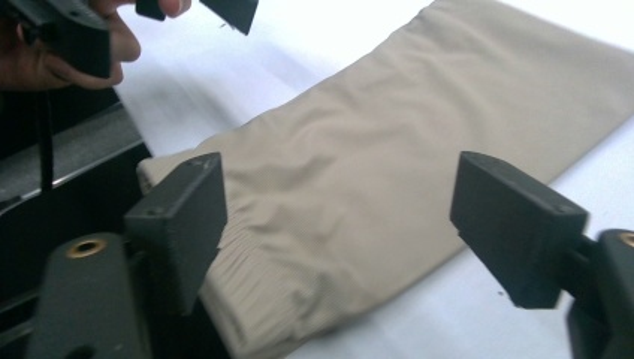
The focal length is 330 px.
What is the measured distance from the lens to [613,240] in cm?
6.4

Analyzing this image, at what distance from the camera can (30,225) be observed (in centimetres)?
30.6

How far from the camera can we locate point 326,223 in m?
0.193

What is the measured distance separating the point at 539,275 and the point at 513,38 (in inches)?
12.12

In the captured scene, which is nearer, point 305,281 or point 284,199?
point 305,281

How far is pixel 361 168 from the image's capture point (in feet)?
0.709

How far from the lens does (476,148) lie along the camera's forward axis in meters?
0.217

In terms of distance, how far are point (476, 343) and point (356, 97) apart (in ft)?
0.608

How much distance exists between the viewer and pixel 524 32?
0.308m

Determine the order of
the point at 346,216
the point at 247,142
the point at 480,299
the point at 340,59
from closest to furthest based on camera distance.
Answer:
the point at 480,299
the point at 346,216
the point at 247,142
the point at 340,59

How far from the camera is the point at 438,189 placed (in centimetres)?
20.0

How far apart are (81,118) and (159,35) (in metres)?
1.140

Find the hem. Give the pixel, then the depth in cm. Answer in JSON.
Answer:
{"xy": [247, 247], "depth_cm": 18.8}

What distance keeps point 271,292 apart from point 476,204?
0.116m

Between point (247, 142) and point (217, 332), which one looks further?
point (247, 142)

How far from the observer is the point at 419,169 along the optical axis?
21.1 centimetres

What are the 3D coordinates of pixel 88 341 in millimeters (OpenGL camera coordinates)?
(-31, -22, -44)

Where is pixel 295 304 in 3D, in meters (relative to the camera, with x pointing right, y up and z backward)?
(-0.011, -0.063, -0.164)
